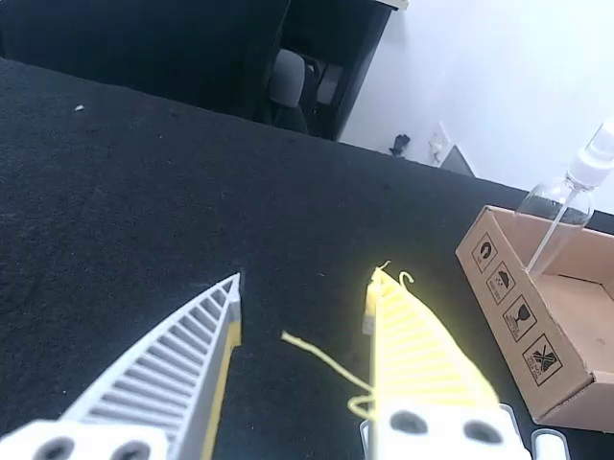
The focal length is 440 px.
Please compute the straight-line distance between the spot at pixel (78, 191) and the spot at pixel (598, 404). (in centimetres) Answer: 34.4
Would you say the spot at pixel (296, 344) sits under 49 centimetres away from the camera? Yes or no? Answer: Yes.
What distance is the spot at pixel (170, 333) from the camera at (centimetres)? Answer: 9.3
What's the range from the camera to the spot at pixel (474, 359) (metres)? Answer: 0.280
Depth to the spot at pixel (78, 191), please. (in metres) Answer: 0.303
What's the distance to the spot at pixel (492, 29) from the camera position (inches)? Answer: 50.7
